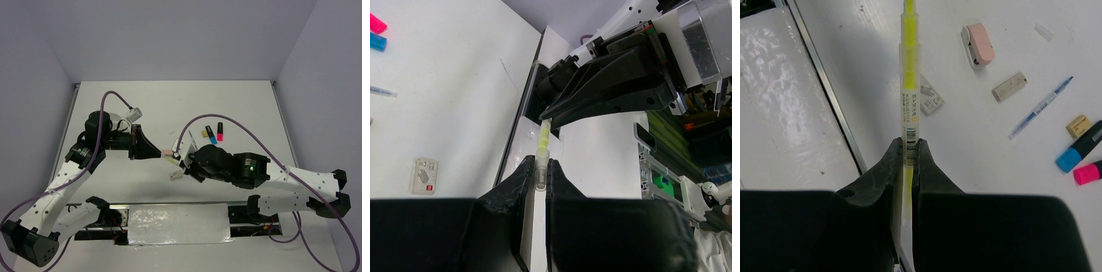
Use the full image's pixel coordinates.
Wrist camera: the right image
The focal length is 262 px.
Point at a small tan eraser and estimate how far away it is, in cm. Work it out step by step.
Position in the image: (1079, 125)
Edges: (1069, 133), (1088, 118)
Apparent size = √((1088 - 1069)² + (133 - 118)²) = 24 px
Actual size ≈ 3.8 cm
Distance from the camera = focal length × actual size / apparent size = 262 × 3.8 / 24 = 41.5 cm
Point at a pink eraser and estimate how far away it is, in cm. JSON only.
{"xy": [978, 44], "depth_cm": 36.4}
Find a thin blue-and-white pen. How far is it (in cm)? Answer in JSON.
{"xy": [1041, 107], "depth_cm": 40.6}
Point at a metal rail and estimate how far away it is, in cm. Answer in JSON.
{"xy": [815, 67], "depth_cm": 36.8}
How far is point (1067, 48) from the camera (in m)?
0.423
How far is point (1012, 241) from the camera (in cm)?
3.0
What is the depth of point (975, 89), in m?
0.398
